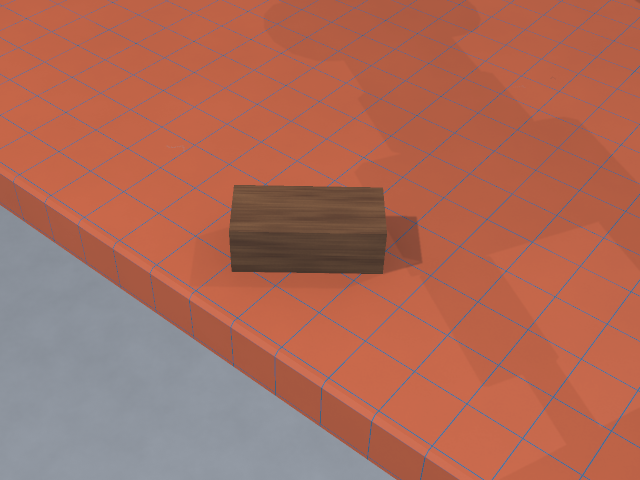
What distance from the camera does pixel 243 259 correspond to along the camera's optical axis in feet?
1.195

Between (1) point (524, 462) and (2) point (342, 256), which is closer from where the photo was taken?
(1) point (524, 462)

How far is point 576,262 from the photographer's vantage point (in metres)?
0.379

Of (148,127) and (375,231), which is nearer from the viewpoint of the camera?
(375,231)

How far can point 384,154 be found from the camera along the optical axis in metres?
0.432

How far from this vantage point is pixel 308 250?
36.1 cm

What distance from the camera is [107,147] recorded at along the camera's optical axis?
43.0cm

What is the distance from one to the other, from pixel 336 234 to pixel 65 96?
19.5 centimetres

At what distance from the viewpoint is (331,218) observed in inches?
14.19

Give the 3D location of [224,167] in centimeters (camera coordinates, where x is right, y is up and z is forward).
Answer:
(-4.7, 3.6, 42.1)

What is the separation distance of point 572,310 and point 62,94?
0.288m

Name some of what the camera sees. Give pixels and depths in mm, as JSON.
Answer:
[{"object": "block", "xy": [307, 229], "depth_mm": 355}]

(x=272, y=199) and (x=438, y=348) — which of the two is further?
(x=272, y=199)

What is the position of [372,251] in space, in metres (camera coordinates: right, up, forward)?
(0.022, -0.005, 0.361)

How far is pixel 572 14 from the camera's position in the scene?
1.774 feet

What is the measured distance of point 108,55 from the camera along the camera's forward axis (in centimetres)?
49.2

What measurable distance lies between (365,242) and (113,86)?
193 mm

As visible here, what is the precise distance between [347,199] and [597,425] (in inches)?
5.35
